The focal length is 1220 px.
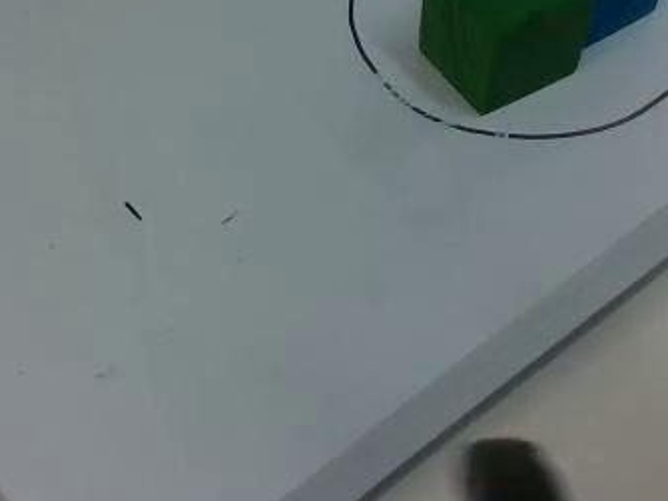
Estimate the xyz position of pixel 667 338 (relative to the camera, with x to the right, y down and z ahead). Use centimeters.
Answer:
(12.1, 3.2, 46.4)

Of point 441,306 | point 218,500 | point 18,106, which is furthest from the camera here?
point 18,106

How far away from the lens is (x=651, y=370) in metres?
0.456

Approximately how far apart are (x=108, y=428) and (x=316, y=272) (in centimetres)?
10.1

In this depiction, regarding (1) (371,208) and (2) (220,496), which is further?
(1) (371,208)

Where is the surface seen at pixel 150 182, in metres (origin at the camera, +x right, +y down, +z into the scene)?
(-0.077, -0.028, 0.509)

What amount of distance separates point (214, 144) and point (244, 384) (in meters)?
0.121

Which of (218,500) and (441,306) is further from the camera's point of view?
(441,306)

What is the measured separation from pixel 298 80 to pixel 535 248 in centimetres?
13.4

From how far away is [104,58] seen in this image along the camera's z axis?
55.7cm

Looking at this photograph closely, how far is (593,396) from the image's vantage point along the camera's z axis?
0.448 metres

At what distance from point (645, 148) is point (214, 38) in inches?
7.73

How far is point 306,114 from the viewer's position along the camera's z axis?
532 millimetres

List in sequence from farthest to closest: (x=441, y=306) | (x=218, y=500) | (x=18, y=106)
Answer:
(x=18, y=106) → (x=441, y=306) → (x=218, y=500)

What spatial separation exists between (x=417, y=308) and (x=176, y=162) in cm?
12.4

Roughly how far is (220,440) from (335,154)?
142mm

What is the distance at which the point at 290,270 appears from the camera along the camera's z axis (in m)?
0.481

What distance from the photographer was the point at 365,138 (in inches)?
20.59

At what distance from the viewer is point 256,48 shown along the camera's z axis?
558 millimetres

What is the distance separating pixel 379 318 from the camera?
1.531ft

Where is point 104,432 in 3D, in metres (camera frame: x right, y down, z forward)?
(-0.082, 0.065, 0.437)

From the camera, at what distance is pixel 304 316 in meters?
0.467

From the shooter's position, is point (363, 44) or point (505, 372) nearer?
point (505, 372)
